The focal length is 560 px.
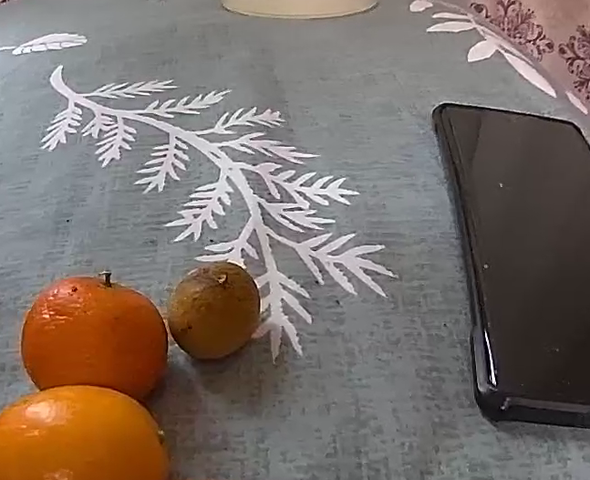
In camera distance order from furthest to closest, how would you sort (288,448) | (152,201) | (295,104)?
(295,104), (152,201), (288,448)

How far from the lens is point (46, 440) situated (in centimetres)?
10.3

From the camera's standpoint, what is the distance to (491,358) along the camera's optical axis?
150 mm

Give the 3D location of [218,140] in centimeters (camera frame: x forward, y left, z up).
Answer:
(25.2, 3.3, 4.6)

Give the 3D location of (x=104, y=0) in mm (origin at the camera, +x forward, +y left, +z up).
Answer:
(468, 157, 229)

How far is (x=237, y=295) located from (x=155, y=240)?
0.061 meters

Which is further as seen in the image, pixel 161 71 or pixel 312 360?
pixel 161 71

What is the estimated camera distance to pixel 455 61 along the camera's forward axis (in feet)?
1.028

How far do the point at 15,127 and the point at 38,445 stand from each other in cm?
23.6

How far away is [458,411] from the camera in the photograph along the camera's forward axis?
14.4 cm

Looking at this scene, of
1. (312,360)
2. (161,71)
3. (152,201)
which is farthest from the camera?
(161,71)

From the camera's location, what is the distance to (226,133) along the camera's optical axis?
25.5cm

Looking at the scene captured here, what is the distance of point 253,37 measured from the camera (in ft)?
1.164

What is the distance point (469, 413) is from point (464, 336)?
0.028 metres

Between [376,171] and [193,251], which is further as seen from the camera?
[376,171]

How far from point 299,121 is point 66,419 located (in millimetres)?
189

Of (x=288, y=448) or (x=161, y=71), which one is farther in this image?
(x=161, y=71)

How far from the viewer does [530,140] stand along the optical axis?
239 mm

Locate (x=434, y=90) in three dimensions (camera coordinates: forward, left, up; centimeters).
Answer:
(28.7, -7.6, 8.1)

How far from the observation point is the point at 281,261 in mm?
189

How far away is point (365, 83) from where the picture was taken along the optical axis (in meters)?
0.294

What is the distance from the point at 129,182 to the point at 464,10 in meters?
0.310

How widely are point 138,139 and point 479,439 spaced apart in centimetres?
19.7
